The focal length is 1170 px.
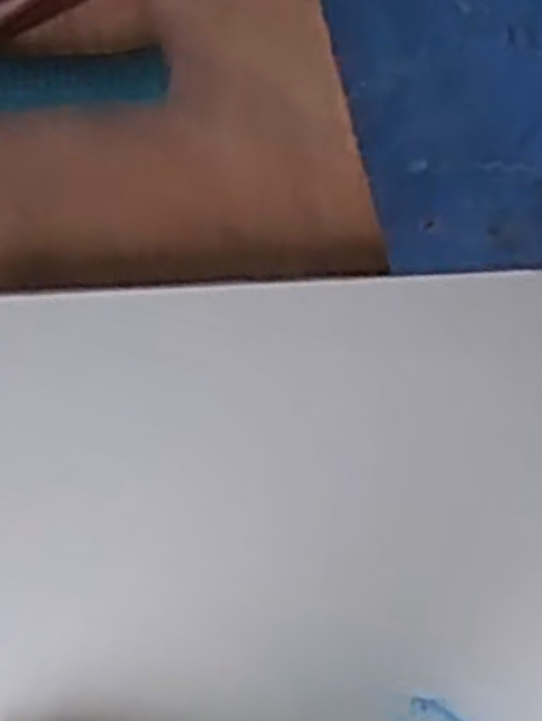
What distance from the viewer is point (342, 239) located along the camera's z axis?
1.693 ft

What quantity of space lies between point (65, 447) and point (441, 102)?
81.5 centimetres

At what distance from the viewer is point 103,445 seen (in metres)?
0.489

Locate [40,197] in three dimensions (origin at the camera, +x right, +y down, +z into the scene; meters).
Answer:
(-0.100, -0.070, 0.499)

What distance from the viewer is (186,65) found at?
0.523 meters

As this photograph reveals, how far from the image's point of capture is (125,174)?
50.8 centimetres

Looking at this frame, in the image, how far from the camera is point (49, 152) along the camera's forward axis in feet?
1.645

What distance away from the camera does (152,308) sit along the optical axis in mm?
484

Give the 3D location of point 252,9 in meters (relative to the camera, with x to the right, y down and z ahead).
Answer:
(-0.008, -0.162, 0.530)

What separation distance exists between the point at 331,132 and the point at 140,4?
10.6cm

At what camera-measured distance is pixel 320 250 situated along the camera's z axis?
51.5 centimetres

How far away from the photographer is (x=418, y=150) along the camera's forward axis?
118.3 cm

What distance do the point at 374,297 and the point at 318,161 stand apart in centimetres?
7.1

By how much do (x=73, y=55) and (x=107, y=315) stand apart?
0.122 meters

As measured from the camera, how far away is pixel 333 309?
49.4 cm

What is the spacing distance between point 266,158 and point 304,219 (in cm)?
3.3

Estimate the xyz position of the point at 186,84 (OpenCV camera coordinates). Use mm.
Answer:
(-38, -125, 521)
